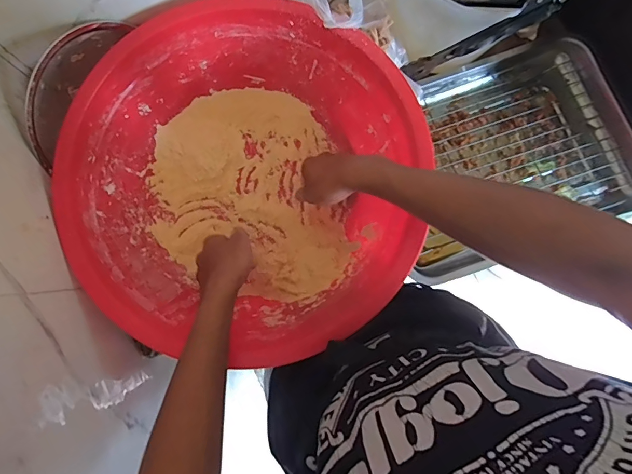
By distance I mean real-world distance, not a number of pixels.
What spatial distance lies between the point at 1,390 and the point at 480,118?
0.689m

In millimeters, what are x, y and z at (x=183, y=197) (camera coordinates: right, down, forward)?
(-209, -63, 599)

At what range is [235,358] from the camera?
444 millimetres

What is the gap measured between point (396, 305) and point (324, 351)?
0.100 m

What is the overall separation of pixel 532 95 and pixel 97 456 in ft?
2.484

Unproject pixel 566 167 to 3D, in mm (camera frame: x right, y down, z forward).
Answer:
(374, -111, 659)

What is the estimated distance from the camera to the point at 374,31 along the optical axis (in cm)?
55.6

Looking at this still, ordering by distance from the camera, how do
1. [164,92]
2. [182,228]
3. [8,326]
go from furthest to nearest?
[182,228] > [164,92] > [8,326]

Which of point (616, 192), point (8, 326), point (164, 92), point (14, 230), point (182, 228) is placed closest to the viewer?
point (8, 326)

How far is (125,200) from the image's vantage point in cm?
54.1

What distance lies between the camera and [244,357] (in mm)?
446

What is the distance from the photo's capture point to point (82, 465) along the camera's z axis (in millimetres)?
354

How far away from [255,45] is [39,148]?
315mm

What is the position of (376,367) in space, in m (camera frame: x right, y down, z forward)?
(0.052, 0.119, 0.395)

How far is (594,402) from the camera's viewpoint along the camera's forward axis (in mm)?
265

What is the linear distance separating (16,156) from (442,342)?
0.486 m

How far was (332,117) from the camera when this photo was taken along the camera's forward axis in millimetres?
600

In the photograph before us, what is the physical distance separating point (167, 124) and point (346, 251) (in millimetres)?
334

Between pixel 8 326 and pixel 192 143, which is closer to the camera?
pixel 8 326

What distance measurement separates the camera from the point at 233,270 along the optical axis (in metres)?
0.435

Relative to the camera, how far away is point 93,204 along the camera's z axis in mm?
475

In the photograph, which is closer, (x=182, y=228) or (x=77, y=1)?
(x=77, y=1)

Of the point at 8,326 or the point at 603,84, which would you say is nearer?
the point at 8,326
